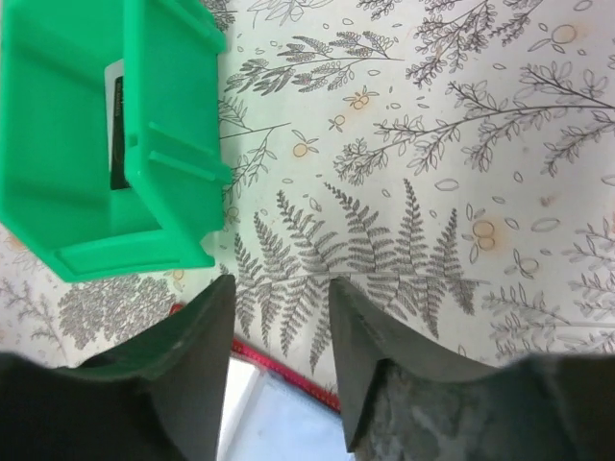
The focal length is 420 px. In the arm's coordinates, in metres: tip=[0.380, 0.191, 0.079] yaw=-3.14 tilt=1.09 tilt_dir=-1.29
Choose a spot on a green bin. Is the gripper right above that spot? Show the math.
Green bin: pixel (62, 45)
Where the gripper would land: (352, 288)
Error right in the image ≈ -0.186 m
Error up in the image ≈ 0.167 m
Image right, in the arm's axes = (cos(yaw), sin(yaw)) = (cos(-3.14), sin(-3.14)) = (-1.000, -0.002)
Image up, in the arm's axes = (-sin(yaw), cos(yaw)) = (0.002, -1.000)
Move = error right × image right + error up × image up = -0.186 × (-1.000, -0.002) + 0.167 × (0.002, -1.000) = (0.186, -0.167) m
Target = tip + move = (0.380, 0.191) + (0.186, -0.167) = (0.566, 0.024) m
Distance to move = √(0.186² + (-0.167)²) = 0.250 m
Lined up (within 0.02 m)? 0.250 ≥ 0.02, so no
